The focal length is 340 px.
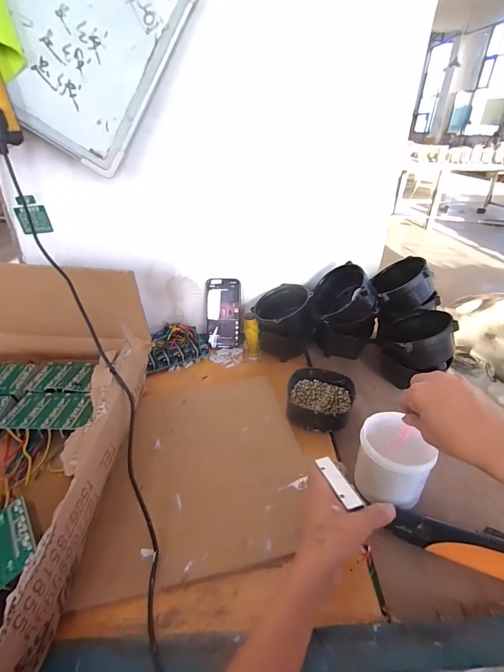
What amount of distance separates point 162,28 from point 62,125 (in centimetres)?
22.5

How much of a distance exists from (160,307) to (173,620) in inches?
24.02

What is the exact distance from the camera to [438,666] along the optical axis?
341 mm

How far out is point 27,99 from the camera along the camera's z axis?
21.24 inches

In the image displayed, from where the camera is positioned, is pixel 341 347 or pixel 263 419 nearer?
pixel 263 419

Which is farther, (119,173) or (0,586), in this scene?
(119,173)

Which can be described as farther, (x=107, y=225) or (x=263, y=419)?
(x=107, y=225)

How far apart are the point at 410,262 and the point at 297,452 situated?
0.505 meters

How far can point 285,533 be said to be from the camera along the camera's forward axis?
43.3 cm

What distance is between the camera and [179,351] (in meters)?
0.771

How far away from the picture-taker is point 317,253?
0.789m

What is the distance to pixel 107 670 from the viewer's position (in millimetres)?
337

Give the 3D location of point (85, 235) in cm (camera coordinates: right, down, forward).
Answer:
(-36.2, -22.0, 73.9)

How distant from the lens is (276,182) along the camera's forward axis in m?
0.732

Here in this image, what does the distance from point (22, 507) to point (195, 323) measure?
0.546 meters

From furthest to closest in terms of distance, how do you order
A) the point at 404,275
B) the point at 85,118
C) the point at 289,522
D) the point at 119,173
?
the point at 404,275
the point at 119,173
the point at 85,118
the point at 289,522

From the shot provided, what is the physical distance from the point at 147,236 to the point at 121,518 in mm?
544

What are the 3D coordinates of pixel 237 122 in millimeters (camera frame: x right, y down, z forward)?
(-28, -415, 658)

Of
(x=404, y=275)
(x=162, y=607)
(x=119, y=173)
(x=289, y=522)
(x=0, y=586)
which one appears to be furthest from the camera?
(x=404, y=275)

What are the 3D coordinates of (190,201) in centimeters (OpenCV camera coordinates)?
(-13.0, -28.6, 71.8)

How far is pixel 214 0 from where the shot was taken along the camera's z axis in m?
0.538

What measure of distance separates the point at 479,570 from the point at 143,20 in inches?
35.47

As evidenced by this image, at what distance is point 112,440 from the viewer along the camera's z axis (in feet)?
1.499
